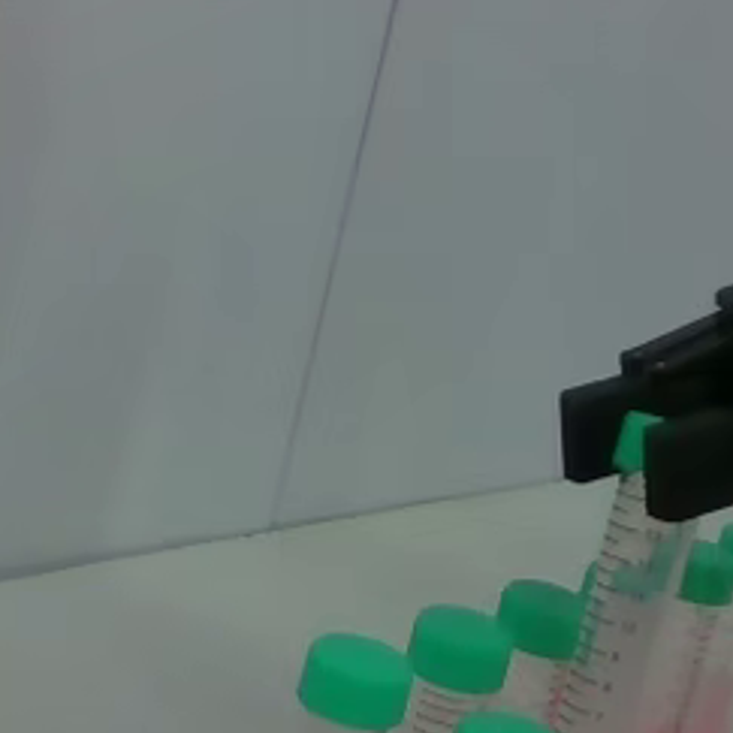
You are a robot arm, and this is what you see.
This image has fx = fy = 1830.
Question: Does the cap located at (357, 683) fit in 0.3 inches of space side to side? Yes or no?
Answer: No

